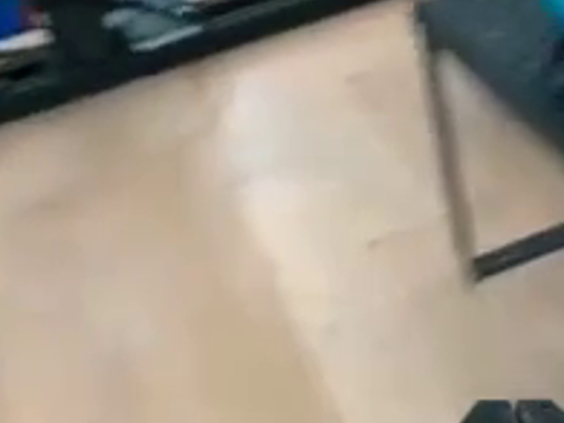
Camera-wise, point <284, 256> or point <449, 357>, which is closer?
point <449, 357>
Which lies at the greater depth: point <143, 233> or point <120, 334>?
point <143, 233>
Is distance camera to point <496, 363> smaller than 67cm? (Y/N)
Y
How far back from the lens is point <33, 259>?
56.5cm
